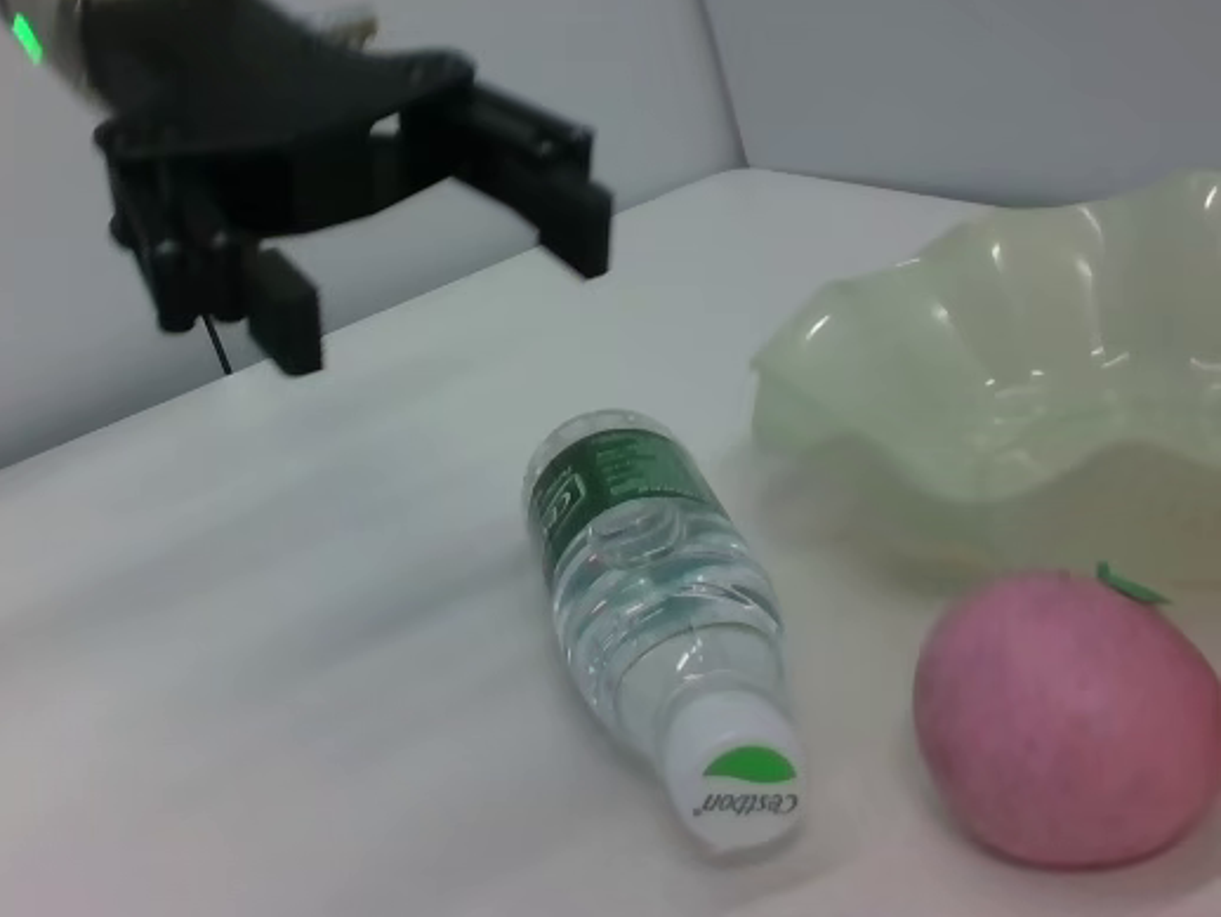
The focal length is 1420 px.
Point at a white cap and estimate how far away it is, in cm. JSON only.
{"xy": [731, 764], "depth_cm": 31.6}
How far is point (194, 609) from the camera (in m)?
0.568
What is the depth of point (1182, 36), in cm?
58.7
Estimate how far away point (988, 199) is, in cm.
73.2
